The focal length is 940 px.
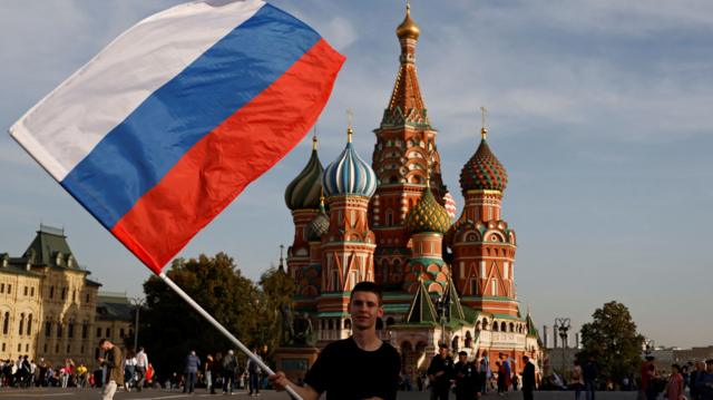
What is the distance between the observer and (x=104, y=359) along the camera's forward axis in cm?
1603

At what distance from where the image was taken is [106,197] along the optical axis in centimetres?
663

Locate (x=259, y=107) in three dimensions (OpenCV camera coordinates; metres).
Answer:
(-0.76, -0.72, 7.27)

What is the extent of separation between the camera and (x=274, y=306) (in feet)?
205

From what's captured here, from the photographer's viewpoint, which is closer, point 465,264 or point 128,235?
point 128,235

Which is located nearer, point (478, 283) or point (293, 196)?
point (478, 283)

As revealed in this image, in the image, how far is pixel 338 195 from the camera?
63.0m

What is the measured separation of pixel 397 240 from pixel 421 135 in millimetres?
8048

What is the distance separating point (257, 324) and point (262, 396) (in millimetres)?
29957

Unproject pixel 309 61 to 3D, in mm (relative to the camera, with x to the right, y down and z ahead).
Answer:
(-383, -1117, 7574)

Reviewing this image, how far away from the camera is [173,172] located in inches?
270

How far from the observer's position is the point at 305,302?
67.6 meters

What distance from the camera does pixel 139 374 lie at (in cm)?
3003

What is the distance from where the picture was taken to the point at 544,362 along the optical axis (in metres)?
73.1

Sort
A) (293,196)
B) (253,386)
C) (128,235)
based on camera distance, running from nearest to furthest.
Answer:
1. (128,235)
2. (253,386)
3. (293,196)

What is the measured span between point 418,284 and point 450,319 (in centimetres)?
500

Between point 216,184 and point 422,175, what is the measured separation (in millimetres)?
61686

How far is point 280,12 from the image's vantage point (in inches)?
297

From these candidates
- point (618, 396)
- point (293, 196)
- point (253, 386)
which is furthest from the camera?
point (293, 196)

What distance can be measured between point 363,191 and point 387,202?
618 cm

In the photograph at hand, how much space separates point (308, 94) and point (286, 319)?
147 feet

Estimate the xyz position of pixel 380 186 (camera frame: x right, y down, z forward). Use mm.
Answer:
(1759, -982, 68812)
